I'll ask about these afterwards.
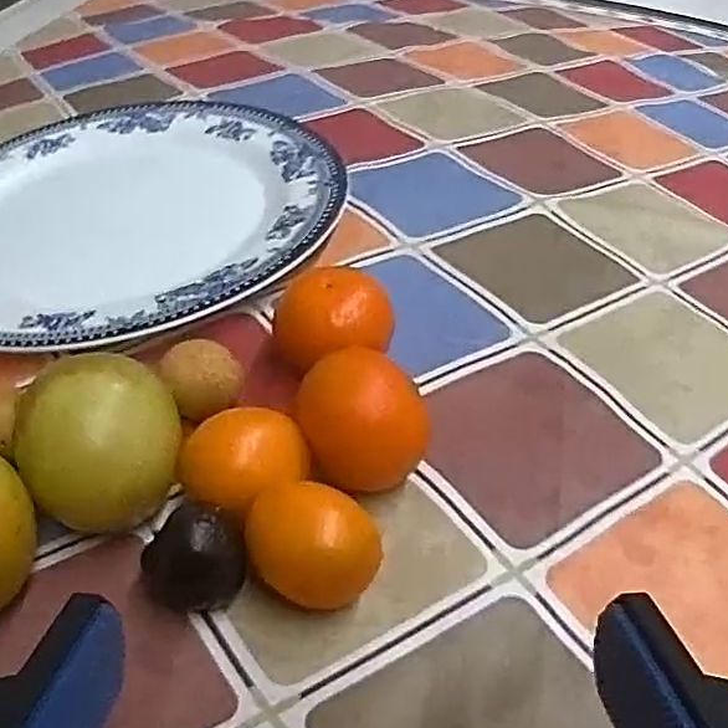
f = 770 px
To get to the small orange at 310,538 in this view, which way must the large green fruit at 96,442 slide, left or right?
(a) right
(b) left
(a)
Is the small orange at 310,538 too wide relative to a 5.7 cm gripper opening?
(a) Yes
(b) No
(b)
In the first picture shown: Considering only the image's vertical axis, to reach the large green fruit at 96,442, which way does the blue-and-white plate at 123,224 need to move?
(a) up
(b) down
(b)
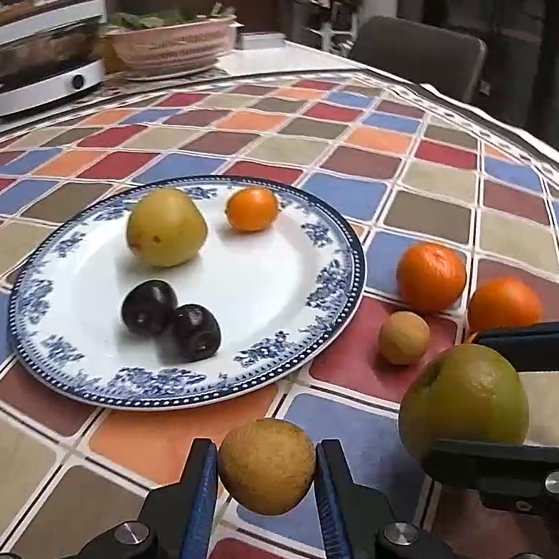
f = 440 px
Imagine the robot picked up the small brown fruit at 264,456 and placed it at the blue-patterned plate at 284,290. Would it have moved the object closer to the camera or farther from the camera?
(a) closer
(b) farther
(b)
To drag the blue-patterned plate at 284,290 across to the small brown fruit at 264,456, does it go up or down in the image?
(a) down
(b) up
(a)
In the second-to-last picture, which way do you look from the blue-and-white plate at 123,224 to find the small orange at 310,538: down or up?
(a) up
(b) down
(b)
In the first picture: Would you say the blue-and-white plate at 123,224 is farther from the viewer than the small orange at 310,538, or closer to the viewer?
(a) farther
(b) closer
(a)
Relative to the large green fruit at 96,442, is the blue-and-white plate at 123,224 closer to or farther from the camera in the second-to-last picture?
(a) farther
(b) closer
(a)
